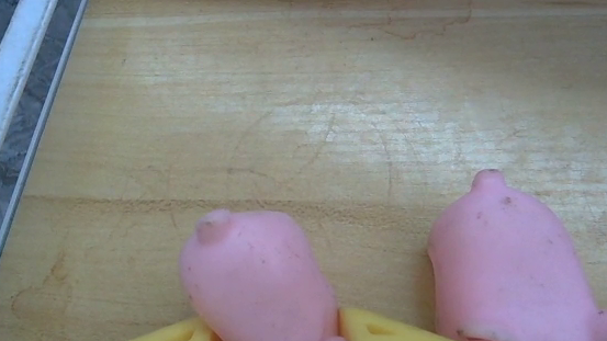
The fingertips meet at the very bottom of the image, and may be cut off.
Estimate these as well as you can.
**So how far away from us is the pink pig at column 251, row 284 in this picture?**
7.4 cm

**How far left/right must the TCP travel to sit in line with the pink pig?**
left: 0.5 cm

